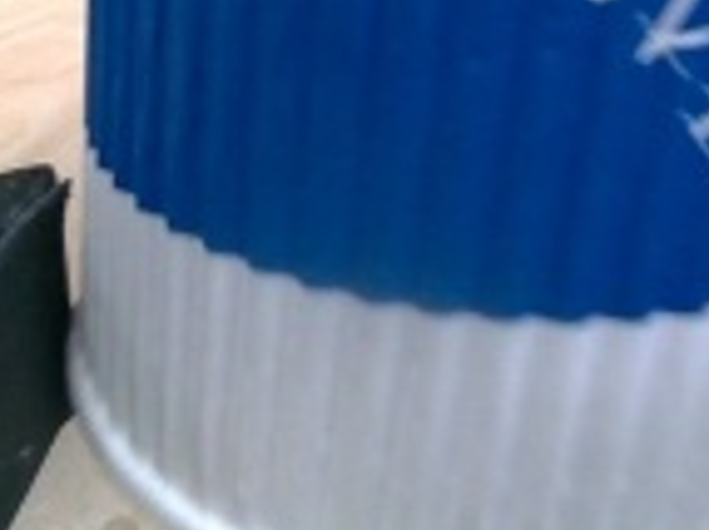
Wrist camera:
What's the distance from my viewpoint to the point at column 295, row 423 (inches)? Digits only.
2.7
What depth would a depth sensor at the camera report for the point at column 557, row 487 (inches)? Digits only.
2.7
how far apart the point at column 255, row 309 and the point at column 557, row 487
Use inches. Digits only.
0.9
